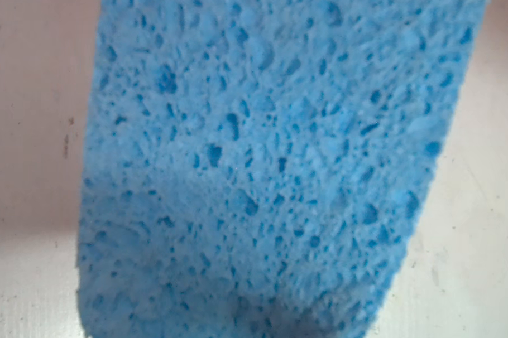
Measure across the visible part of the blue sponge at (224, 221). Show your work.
Real size ≈ 6.7 cm
Opposite edges: (81, 186), (400, 266)
Size in pixels = √((400 - 81)² + (266 - 186)²) = 329 px
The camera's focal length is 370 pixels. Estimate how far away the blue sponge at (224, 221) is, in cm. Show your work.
Depth = focal length · real size / size in pixels = 370 · 6.7 / 329 = 7.5 cm
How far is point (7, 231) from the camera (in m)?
0.168
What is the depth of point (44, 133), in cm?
17.2
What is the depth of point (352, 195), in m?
0.074
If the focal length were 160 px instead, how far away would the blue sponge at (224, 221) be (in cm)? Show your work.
Depth = focal length · real size / size in pixels = 160 · 6.7 / 329 = 3.3 cm
